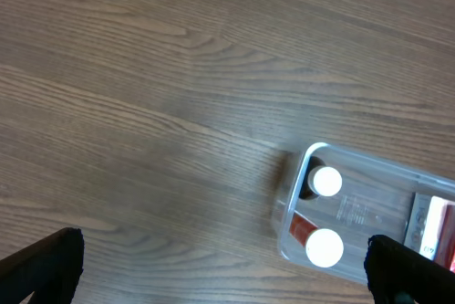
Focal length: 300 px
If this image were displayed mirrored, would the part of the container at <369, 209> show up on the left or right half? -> left
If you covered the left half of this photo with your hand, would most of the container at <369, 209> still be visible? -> yes
